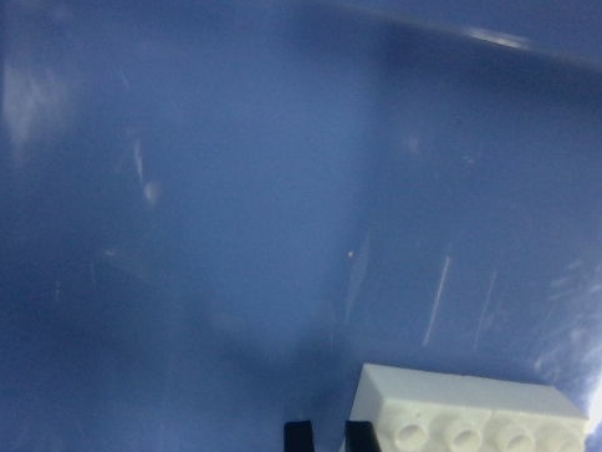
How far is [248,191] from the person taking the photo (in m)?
0.149

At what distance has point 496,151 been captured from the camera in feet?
0.519

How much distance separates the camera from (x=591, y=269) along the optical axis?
17.3cm

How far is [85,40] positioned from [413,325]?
11.4 centimetres

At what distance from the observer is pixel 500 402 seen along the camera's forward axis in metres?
0.159

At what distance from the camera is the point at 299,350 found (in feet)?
0.535

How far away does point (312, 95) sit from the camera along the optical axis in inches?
5.73

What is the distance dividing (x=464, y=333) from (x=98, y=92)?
0.120 m

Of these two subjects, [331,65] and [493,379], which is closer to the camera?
[331,65]

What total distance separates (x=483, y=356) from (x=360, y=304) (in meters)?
0.044

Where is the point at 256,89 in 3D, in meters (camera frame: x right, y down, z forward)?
(-0.011, -0.033, 0.143)

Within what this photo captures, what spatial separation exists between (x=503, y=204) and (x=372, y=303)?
1.79 inches

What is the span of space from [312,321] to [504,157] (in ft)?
0.226

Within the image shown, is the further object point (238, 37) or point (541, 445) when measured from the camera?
point (541, 445)

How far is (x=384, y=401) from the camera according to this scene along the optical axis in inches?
5.89

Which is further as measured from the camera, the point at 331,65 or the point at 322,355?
the point at 322,355

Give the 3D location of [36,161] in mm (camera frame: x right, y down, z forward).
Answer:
(-63, -16, 137)

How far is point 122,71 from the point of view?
0.447 ft

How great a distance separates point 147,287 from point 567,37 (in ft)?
0.403

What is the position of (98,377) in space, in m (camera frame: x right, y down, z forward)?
(-0.055, 0.041, 0.154)

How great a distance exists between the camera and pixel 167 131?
14.1 centimetres
